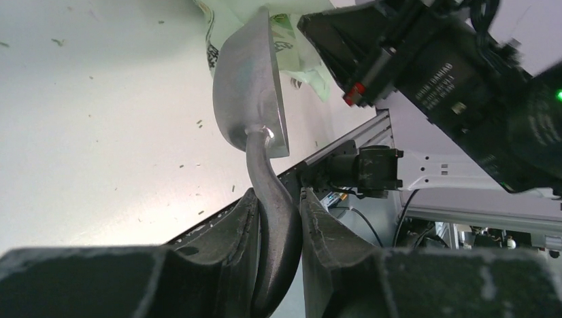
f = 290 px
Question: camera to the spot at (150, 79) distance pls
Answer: 337 millimeters

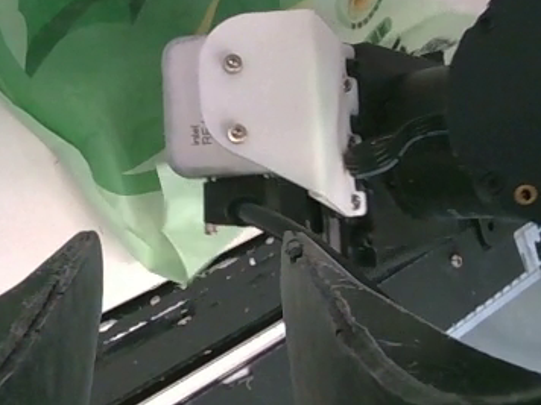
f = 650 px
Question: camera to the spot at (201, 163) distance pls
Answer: 183 millimeters

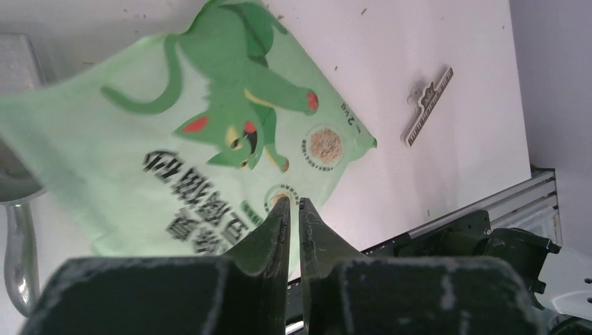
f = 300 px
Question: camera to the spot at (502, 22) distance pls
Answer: 521 millimeters

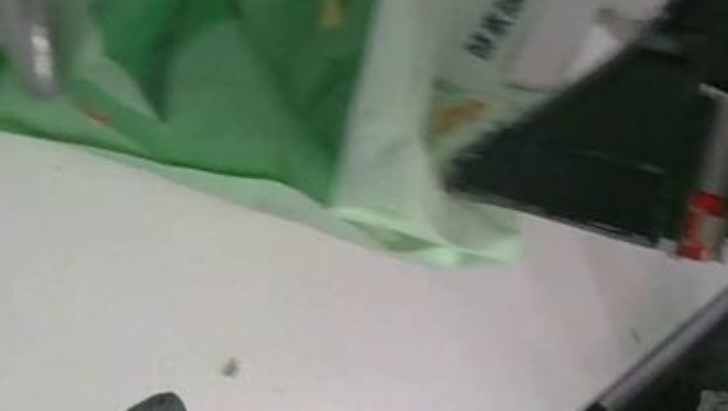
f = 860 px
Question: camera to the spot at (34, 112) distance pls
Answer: 294 millimeters

